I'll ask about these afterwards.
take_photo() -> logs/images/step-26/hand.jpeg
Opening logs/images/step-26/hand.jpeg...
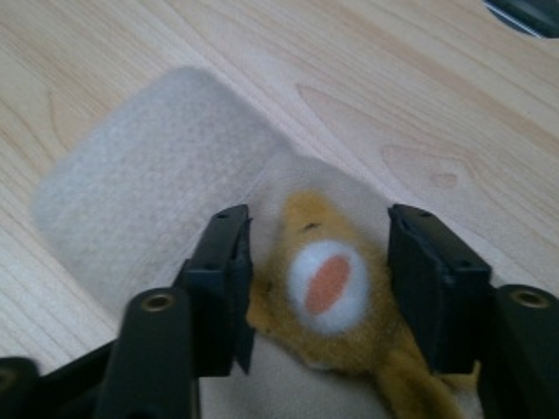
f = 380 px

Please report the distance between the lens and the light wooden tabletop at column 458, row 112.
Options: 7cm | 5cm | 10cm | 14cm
14cm
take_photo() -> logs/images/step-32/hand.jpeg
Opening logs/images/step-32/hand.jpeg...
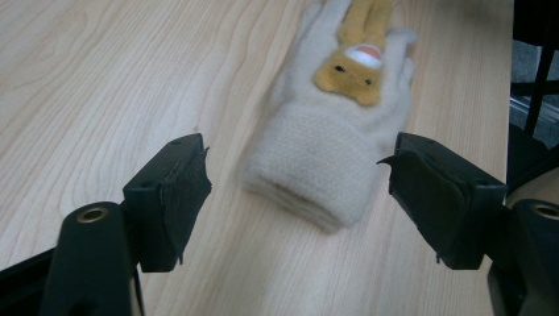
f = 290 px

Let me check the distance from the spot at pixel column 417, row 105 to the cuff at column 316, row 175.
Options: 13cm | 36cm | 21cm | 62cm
13cm
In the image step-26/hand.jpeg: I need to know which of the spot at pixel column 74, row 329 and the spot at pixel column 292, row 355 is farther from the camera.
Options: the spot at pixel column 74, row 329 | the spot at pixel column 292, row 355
the spot at pixel column 74, row 329
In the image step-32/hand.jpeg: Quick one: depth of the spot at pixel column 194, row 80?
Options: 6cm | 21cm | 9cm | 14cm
21cm
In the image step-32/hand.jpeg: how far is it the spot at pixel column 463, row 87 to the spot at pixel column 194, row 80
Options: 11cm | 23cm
23cm
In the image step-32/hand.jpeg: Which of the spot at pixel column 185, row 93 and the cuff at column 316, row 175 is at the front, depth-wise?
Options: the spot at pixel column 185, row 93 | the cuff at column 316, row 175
the cuff at column 316, row 175
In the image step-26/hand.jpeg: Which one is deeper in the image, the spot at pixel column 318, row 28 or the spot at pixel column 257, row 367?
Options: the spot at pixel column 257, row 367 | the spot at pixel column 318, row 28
the spot at pixel column 318, row 28
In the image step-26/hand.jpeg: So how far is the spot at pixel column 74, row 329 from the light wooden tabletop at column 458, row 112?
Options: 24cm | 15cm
15cm
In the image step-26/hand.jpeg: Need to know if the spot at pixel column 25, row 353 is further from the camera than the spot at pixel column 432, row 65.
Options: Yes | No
No
